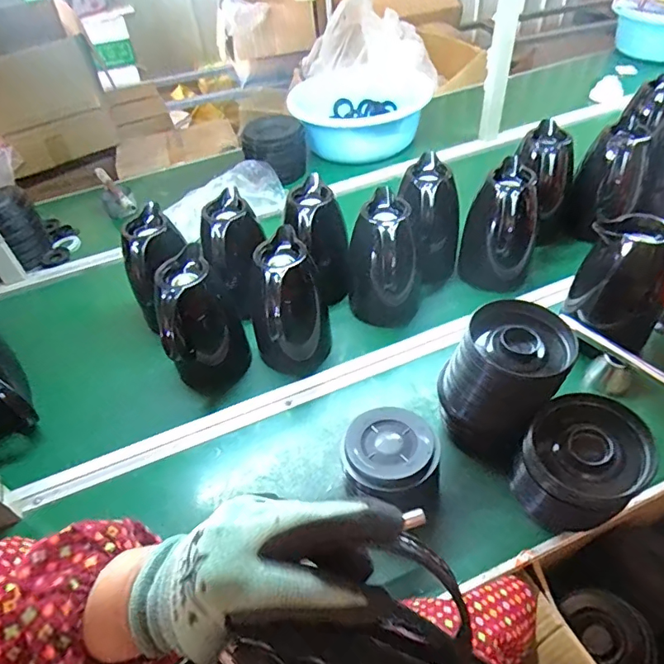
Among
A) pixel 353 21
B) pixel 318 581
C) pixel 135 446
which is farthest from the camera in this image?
pixel 353 21

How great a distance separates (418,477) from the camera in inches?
22.80

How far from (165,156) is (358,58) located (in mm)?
842

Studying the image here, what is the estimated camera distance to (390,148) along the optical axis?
4.260ft

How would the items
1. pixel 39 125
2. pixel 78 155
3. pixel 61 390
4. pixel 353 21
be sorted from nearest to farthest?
pixel 61 390 → pixel 39 125 → pixel 78 155 → pixel 353 21

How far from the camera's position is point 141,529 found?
36.0 cm

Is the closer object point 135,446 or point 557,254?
point 135,446

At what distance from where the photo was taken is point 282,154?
122.7 cm

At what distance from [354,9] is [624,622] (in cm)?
202.8

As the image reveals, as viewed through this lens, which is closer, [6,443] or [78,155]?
[6,443]

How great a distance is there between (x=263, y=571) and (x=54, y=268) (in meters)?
1.031

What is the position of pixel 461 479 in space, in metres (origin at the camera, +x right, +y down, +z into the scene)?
(0.172, 0.197, 0.652)

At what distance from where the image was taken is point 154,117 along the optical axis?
1.853 m

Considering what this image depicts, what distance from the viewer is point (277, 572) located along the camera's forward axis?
237 mm

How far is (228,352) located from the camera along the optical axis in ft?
2.667

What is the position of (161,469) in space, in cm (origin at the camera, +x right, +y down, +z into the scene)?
(-25.0, 20.2, 70.4)

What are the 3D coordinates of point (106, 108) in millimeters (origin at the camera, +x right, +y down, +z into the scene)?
(-764, -754, 1643)

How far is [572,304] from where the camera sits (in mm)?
783

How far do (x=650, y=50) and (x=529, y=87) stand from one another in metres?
0.775

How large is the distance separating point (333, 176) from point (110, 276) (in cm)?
63.7

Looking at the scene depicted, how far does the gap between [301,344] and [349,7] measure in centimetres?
166.0

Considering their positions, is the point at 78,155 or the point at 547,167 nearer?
the point at 547,167

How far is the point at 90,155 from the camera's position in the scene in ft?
5.576
